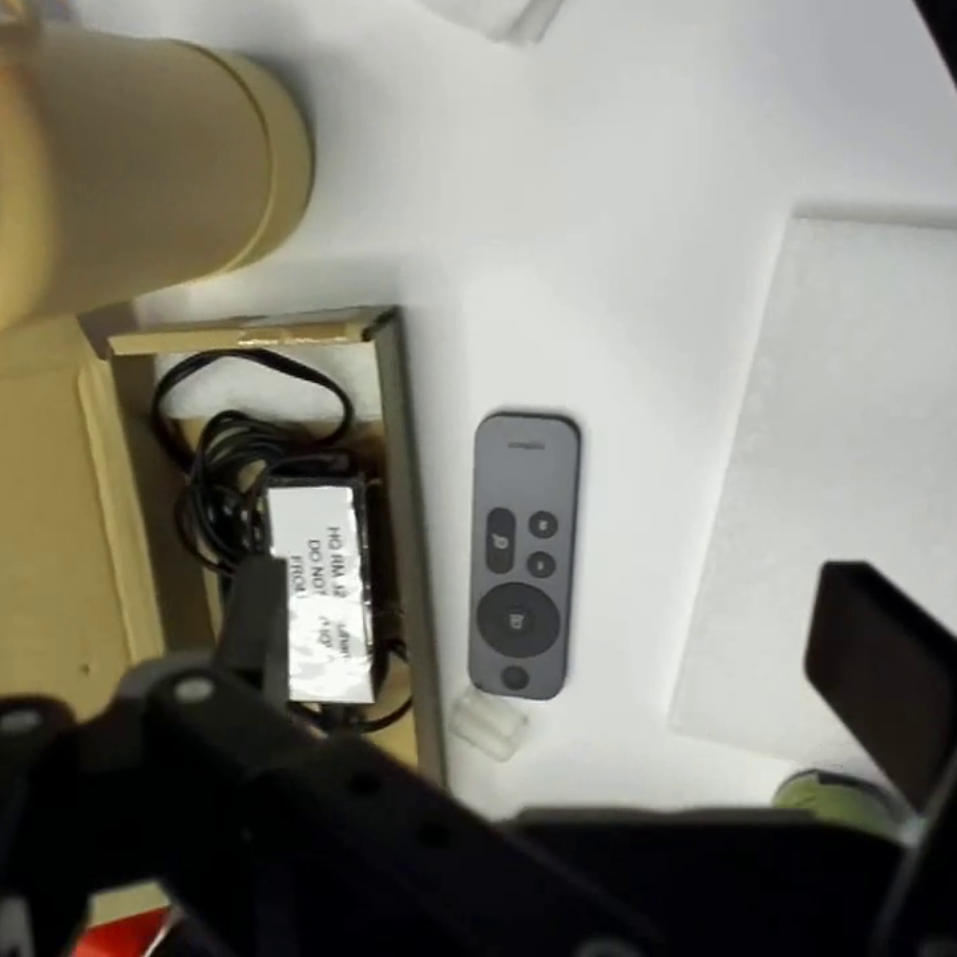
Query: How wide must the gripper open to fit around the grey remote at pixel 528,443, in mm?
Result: 44 millimetres
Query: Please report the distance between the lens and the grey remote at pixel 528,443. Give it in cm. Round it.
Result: 43 centimetres
